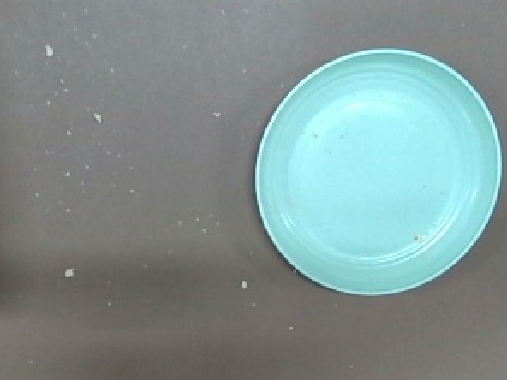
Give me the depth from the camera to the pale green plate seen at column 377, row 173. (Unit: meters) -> Approximately 0.552 m.
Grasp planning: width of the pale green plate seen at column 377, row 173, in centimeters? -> Close to 19.9 cm.
